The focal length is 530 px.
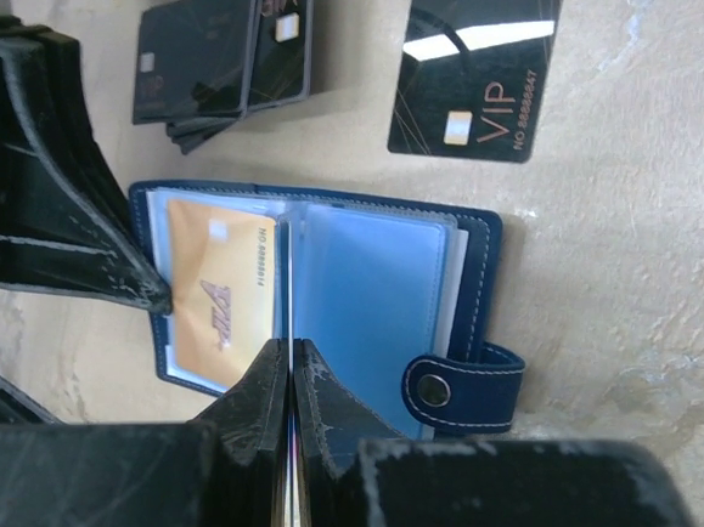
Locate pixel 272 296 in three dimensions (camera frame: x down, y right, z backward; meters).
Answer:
(0.014, -0.033, -0.213)

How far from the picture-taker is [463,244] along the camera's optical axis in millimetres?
174

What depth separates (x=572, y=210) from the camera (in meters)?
0.165

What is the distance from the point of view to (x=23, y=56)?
174 mm

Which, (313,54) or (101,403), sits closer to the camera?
(313,54)

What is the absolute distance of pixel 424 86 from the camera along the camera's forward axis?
0.194 metres

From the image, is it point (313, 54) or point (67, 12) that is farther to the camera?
point (67, 12)

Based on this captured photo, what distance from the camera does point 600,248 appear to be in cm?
16.1

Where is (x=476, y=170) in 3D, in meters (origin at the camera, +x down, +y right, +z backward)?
(-0.031, 0.041, -0.183)

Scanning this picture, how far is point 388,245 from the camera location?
7.32 inches

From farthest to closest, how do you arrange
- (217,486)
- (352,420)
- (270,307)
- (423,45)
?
(270,307)
(423,45)
(352,420)
(217,486)

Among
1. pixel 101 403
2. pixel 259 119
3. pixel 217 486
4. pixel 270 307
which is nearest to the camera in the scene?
pixel 217 486

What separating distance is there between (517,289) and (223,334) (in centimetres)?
12.5

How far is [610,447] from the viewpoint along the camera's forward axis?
3.5 cm

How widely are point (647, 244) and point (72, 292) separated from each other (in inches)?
8.49

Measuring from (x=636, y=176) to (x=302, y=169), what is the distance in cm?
12.6

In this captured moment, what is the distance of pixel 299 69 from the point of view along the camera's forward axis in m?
0.198

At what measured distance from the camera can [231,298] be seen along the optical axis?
0.726ft

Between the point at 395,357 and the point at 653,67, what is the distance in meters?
0.116

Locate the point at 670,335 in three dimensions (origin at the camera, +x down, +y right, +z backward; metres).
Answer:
(0.020, 0.085, -0.151)

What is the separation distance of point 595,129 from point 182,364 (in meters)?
0.196

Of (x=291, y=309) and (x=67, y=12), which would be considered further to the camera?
(x=67, y=12)

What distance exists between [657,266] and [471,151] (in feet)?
0.217
